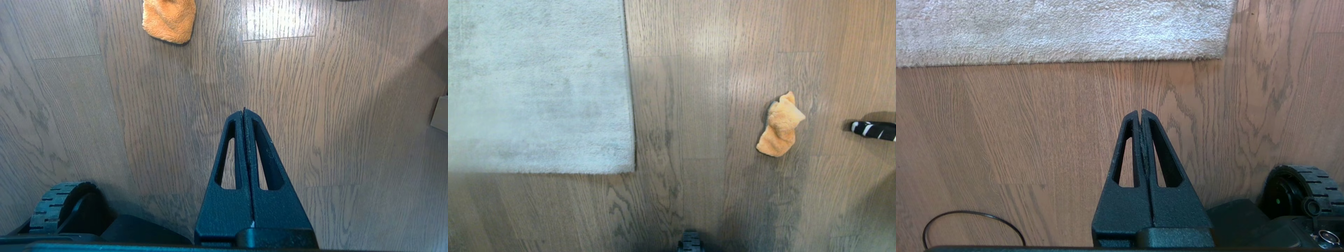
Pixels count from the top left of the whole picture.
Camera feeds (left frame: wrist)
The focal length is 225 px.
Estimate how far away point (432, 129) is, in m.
0.449
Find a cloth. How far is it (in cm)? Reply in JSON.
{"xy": [169, 19], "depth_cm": 34.9}
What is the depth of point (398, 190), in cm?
50.6
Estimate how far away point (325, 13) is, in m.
0.371
